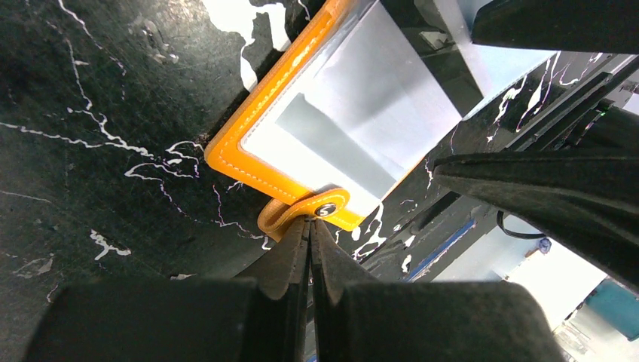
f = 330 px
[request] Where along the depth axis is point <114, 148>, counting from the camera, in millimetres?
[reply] 86
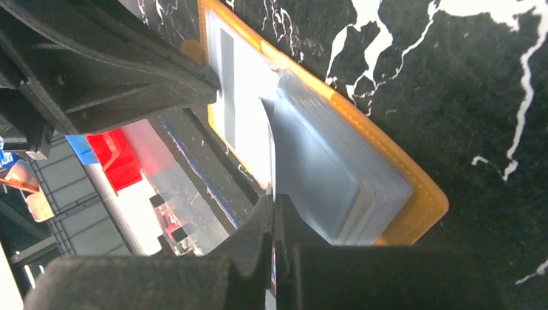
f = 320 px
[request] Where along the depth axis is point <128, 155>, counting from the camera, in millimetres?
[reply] 776
